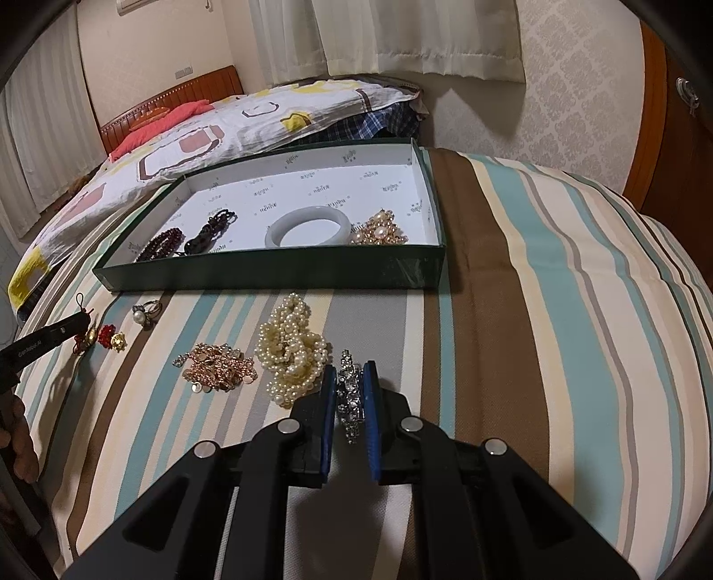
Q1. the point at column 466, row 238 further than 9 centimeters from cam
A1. yes

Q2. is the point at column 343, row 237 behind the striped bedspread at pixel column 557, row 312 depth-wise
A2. yes

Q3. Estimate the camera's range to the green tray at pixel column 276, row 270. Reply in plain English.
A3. The green tray at pixel column 276, row 270 sits about 16.8 centimeters away.

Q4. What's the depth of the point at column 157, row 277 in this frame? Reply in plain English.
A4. Its depth is about 18.8 centimeters.

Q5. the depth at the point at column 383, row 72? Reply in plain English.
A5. 65.0 centimeters from the camera.

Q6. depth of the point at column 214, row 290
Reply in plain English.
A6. 19.2 centimeters.

